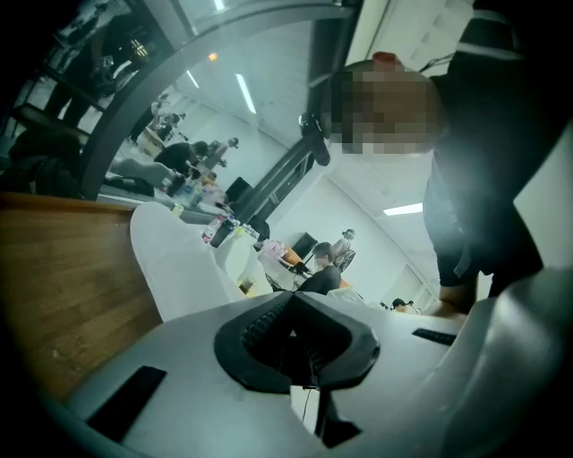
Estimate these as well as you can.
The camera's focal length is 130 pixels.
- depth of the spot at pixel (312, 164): 250.9 centimeters
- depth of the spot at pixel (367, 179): 273.5 centimeters
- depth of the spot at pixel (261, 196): 186.8 centimeters
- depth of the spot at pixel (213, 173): 388.8 centimeters
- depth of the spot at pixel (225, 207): 201.8 centimeters
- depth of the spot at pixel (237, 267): 85.5 centimeters
